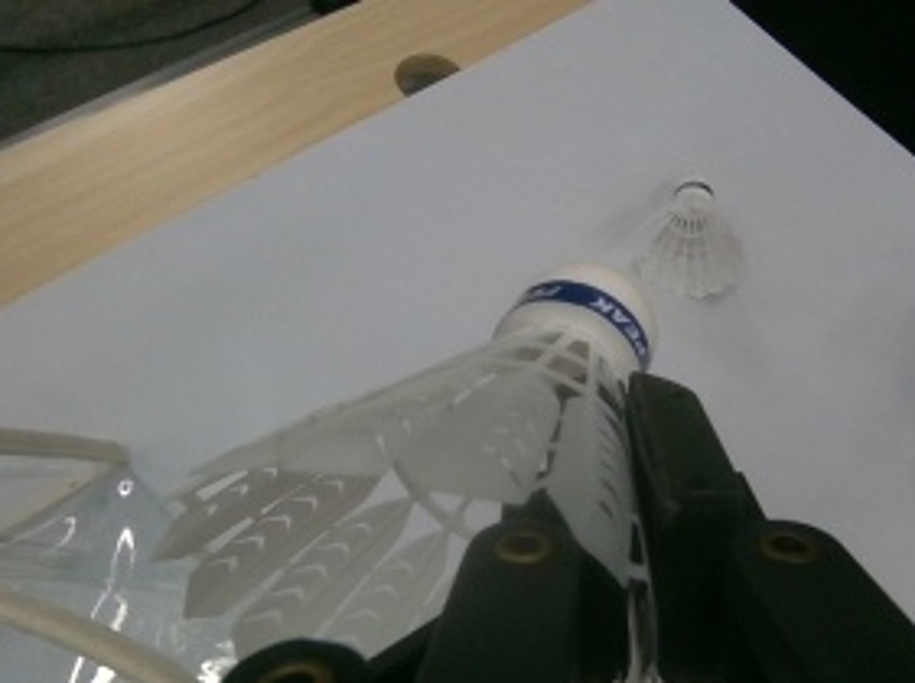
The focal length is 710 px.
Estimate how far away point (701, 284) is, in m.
0.436
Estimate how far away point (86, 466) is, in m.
0.313
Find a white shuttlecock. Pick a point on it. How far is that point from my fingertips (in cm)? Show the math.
Where the fingertips would meet: at (607, 437), depth ≈ 11.4 cm
White shuttlecock: at (688, 265), depth ≈ 44.1 cm
Ahead = object depth − fingertip depth = 44.1 − 11.4 = 32.7 cm
Right of the fingertips ≈ 7.8 cm
Down from the fingertips ≈ -8.6 cm
Straight-line distance = √(ahead² + right² + down²) = √(32.7² + 7.8² + (-8.6)²) = 34.7 cm
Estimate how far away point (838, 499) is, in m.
0.402
